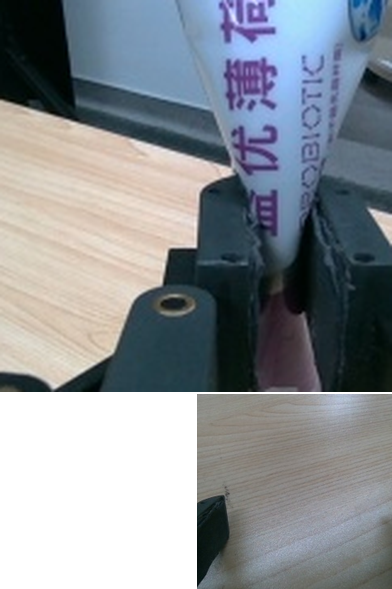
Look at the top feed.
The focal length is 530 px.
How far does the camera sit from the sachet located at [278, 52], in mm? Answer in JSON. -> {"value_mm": 73}
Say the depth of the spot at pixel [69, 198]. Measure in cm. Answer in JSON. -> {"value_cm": 40.4}
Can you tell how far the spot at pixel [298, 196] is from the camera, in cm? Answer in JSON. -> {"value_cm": 8.5}
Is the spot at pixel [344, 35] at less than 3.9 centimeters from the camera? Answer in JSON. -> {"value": false}
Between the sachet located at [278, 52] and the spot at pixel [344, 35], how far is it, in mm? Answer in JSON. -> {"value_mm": 10}
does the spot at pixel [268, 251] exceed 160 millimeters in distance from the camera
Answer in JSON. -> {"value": false}
